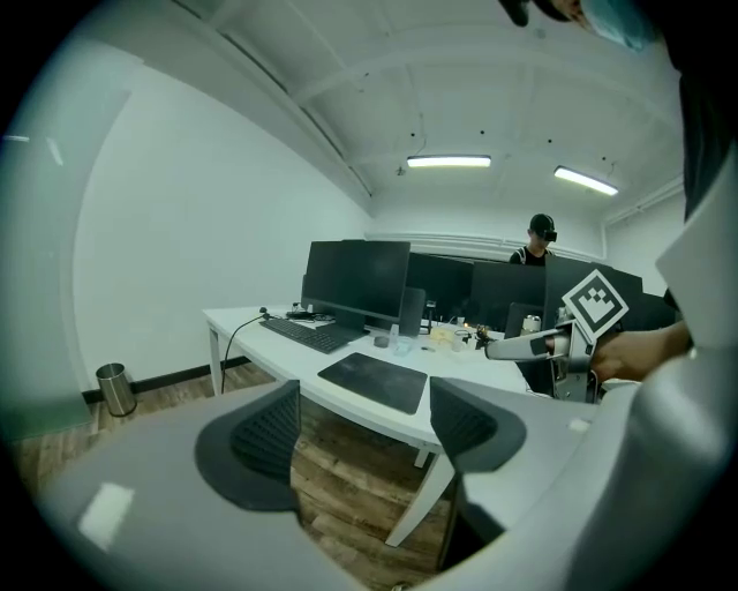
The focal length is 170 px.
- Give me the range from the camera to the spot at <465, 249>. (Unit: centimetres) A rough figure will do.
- Approx. 297 cm
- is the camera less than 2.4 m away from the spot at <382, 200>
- No
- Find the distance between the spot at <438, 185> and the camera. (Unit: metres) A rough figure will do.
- Approx. 3.27 m
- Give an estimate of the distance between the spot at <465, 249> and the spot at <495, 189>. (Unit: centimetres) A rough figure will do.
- Approx. 147 cm
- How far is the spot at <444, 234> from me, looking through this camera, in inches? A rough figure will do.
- Approx. 121 in
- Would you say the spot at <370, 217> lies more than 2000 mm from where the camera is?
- Yes
